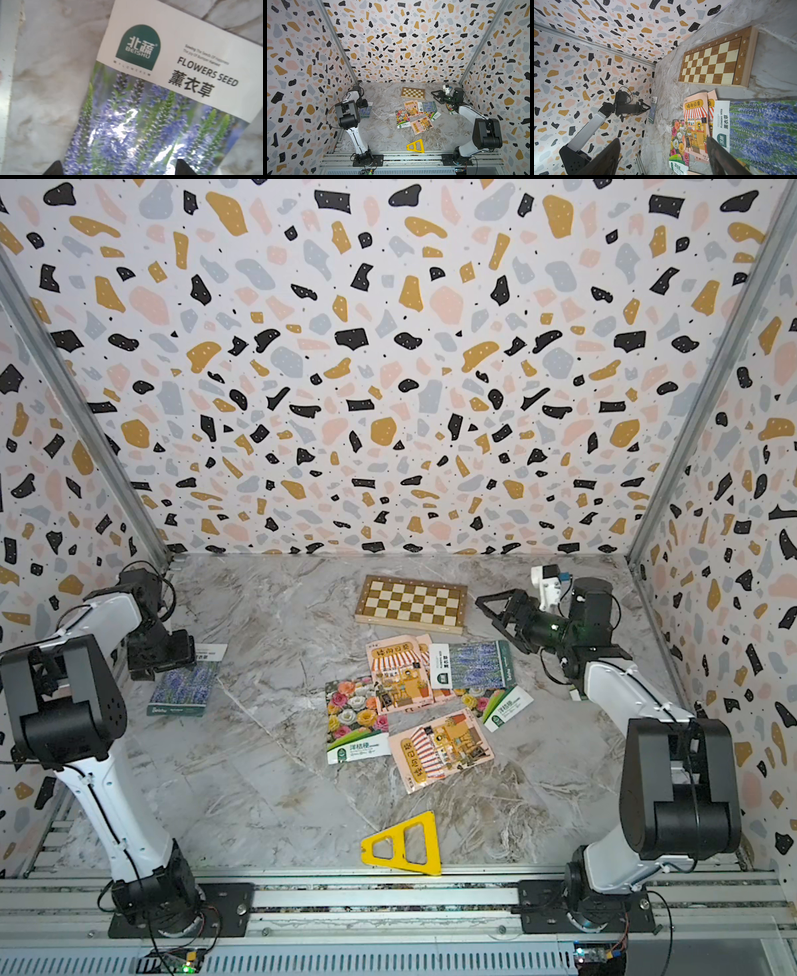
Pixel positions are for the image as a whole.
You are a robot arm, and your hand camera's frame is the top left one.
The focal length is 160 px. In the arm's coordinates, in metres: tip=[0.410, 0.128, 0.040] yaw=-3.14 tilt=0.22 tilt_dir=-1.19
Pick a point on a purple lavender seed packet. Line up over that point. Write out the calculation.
Purple lavender seed packet: at (153, 115)
Where the gripper would land: (123, 141)
Error right in the image ≈ 0.022 m
Error up in the image ≈ 0.021 m
Image right, in the arm's axes = (cos(yaw), sin(yaw)) = (cos(-3.14), sin(-3.14)) = (-1.000, -0.002)
Image up, in the arm's axes = (-sin(yaw), cos(yaw)) = (0.002, -1.000)
Move = error right · image right + error up · image up = 0.022 · (-1.000, -0.002) + 0.021 · (0.002, -1.000) = (-0.022, -0.021) m
Goal = tip + move = (0.410, 0.128) + (-0.022, -0.021) = (0.388, 0.107) m
Length of the move = √((-0.022)² + (-0.021)²) = 0.030 m
Lined up already (within 0.02 m)? 0.030 ≥ 0.02, so no
